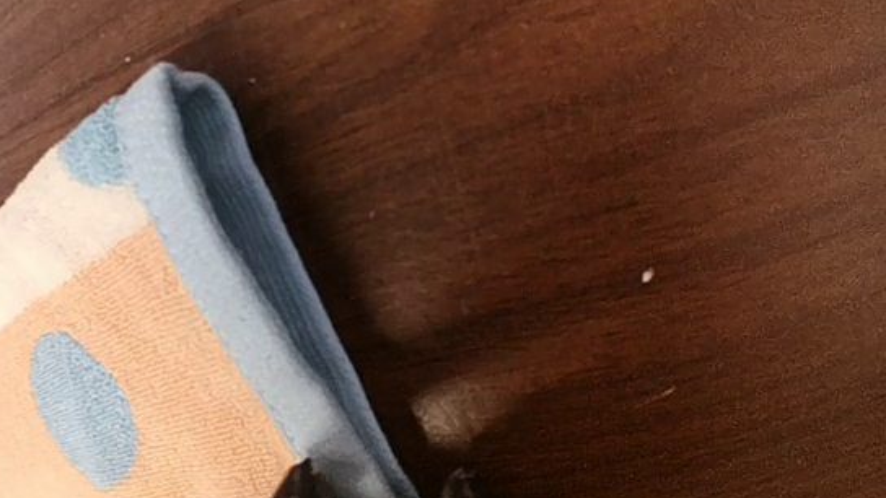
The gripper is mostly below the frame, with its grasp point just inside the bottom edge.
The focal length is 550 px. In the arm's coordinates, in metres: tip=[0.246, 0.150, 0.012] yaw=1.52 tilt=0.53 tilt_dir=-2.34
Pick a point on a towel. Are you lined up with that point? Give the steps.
Towel: pixel (92, 414)
Going straight down, the gripper lands at: (382, 487)
Error right in the image ~ -0.075 m
Error up in the image ~ -0.001 m
Image right, in the arm's axes = (cos(yaw), sin(yaw)) = (cos(1.52), sin(1.52)) = (0.051, 0.999)
Image up, in the arm's axes = (-sin(yaw), cos(yaw)) = (-0.999, 0.051)
Move = error right * image right + error up * image up = -0.075 * (0.051, 0.999) + (-0.001) * (-0.999, 0.051) = (-0.003, -0.075) m
Target = tip + move = (0.246, 0.150) + (-0.003, -0.075) = (0.243, 0.075) m
Distance to move = sqrt((-0.003)**2 + (-0.075)**2) = 0.075 m
Lined up (within 0.02 m)? 0.075 >= 0.02, so no
